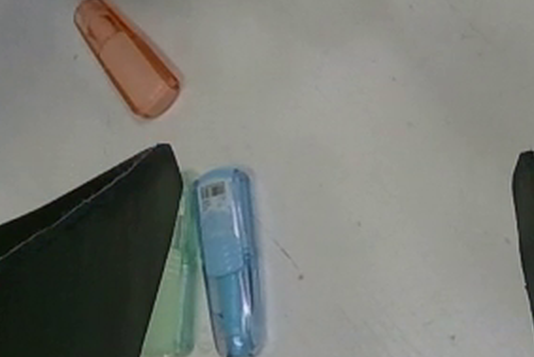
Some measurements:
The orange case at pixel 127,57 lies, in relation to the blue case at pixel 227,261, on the left side of it in the image.
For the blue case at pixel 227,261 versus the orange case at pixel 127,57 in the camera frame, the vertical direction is down.
